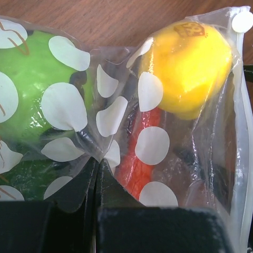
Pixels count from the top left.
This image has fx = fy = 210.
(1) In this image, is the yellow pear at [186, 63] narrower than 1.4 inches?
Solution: No.
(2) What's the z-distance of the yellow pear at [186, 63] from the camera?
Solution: 14.7 centimetres.
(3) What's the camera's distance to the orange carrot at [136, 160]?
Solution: 15.4 centimetres.
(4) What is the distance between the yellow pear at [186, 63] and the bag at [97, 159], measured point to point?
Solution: 9.2 centimetres.
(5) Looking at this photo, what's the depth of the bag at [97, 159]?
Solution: 13.6 centimetres.
